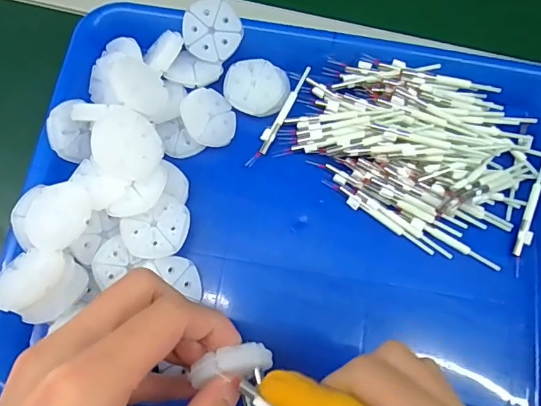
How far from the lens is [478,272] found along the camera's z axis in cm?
28.5

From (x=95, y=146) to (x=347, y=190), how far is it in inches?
6.06

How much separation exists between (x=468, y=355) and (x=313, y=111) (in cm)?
18.0

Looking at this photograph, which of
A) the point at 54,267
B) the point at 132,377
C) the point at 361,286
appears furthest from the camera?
the point at 361,286

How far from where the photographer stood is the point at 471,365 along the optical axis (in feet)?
0.892

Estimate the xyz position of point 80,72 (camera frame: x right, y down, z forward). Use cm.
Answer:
(-12.2, -8.4, 28.8)

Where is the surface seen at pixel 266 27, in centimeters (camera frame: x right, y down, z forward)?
(-0.3, -11.5, 29.7)

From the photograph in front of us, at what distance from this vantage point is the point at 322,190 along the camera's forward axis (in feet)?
0.959

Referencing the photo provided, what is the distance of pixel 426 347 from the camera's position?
273 millimetres

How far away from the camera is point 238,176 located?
29.1 cm

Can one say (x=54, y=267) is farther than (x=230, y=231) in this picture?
No

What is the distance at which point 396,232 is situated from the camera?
287mm

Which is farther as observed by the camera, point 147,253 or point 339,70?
point 339,70

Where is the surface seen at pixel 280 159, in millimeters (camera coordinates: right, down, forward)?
(6, -28, 298)

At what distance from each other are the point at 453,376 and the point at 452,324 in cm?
2.9

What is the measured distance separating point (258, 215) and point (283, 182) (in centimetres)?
2.7

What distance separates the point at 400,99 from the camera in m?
0.292

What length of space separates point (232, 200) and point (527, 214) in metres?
0.186

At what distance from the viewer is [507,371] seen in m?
0.273

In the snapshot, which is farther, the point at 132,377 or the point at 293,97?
the point at 293,97

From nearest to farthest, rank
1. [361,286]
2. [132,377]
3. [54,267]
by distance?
[132,377]
[54,267]
[361,286]

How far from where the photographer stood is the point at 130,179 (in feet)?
0.816

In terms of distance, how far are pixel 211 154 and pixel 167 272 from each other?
82 mm
